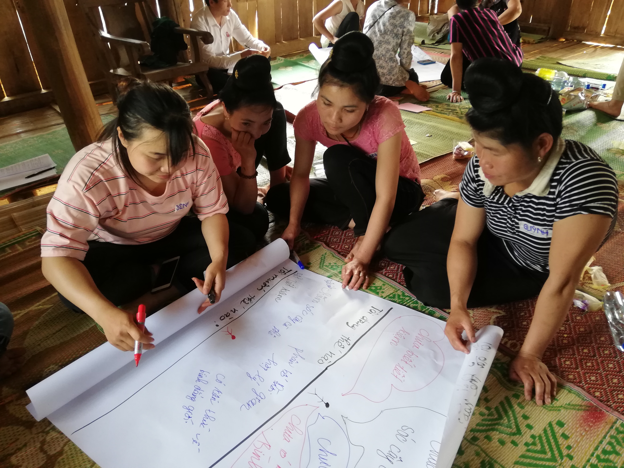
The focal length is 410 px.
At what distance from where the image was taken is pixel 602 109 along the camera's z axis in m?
2.46

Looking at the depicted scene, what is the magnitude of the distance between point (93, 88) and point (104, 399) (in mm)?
3052

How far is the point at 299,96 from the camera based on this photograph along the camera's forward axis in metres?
2.81

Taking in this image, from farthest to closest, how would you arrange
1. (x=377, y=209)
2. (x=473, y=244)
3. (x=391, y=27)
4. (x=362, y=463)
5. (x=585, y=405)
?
1. (x=391, y=27)
2. (x=377, y=209)
3. (x=473, y=244)
4. (x=585, y=405)
5. (x=362, y=463)

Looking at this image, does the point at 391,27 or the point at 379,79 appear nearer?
the point at 379,79

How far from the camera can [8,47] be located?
280cm

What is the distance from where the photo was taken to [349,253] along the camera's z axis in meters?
1.38

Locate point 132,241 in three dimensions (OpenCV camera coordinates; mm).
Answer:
(-491, 21, 1131)

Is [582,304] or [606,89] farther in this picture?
[606,89]

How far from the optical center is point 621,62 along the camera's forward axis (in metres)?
3.15

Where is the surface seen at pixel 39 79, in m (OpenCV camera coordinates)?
(-1.99, -1.13, 3.01)

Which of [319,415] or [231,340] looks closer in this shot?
[319,415]

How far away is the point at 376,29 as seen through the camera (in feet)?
8.74

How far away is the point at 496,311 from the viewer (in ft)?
3.74

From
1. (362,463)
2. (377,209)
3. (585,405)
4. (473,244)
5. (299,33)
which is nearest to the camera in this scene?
(362,463)

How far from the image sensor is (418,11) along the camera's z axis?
17.1ft

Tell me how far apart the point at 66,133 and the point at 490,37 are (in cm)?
266

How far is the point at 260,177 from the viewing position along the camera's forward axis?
1.92 meters

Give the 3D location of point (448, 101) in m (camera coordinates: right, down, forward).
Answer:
(0.92, -0.89, 2.77)

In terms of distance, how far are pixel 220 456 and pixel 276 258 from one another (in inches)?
22.0

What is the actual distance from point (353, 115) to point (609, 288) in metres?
0.91

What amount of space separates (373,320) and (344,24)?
2.85 metres

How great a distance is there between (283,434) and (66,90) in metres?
1.64
